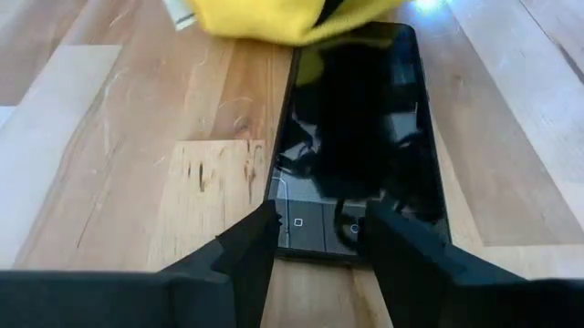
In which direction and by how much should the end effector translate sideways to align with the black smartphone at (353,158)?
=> Right: 2.0 cm
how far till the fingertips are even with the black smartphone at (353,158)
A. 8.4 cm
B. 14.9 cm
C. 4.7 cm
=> C
